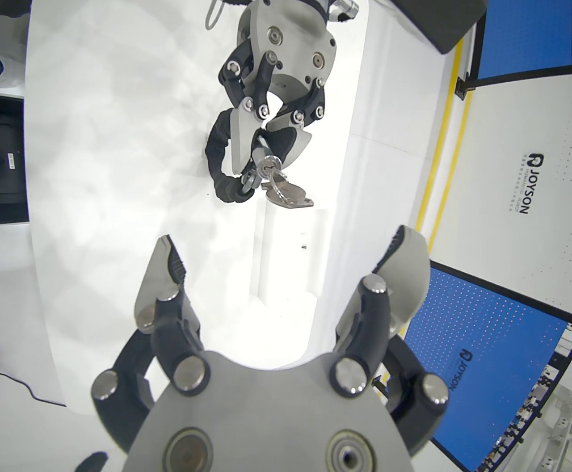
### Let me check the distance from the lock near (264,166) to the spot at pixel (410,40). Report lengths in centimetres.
184.9

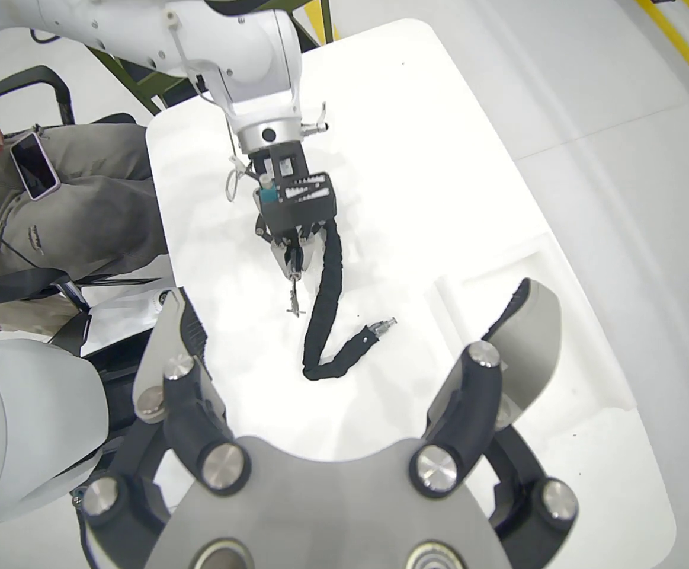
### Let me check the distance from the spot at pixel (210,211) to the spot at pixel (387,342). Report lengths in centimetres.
36.8

